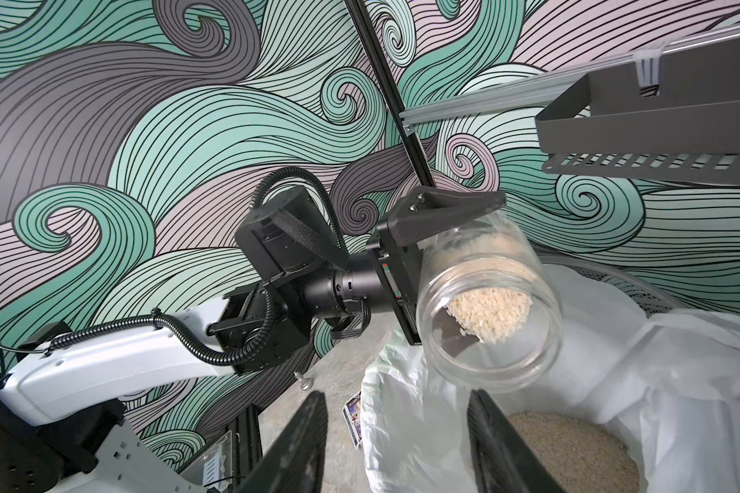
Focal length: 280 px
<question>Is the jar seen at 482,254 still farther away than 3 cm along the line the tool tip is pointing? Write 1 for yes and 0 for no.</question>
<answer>1</answer>
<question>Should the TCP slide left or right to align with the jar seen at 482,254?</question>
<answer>right</answer>
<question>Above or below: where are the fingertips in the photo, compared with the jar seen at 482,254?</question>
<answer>below</answer>
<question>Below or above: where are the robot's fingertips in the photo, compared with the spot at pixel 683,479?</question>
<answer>above</answer>
